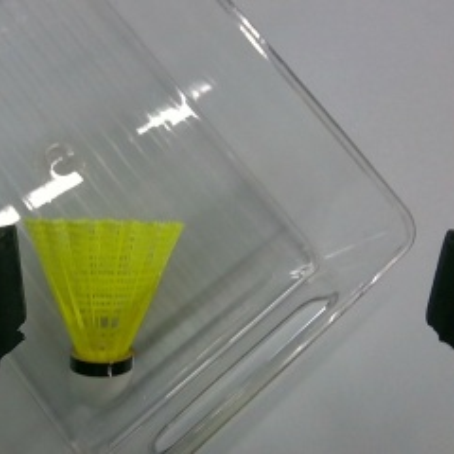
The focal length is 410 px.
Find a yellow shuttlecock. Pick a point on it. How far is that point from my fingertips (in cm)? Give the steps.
Where the fingertips would meet: pixel (222, 254), depth ≈ 11.4 cm
Yellow shuttlecock: pixel (104, 256), depth ≈ 16.3 cm
Ahead = object depth - fingertip depth = 16.3 - 11.4 = 4.9 cm
Right of the fingertips ≈ -4.2 cm
Down from the fingertips ≈ 0.4 cm
Straight-line distance = √(ahead² + right² + down²) = √(4.9² + (-4.2)² + 0.4²) = 6.5 cm
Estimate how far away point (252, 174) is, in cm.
22.5
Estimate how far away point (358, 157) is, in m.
0.24
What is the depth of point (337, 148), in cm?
23.6
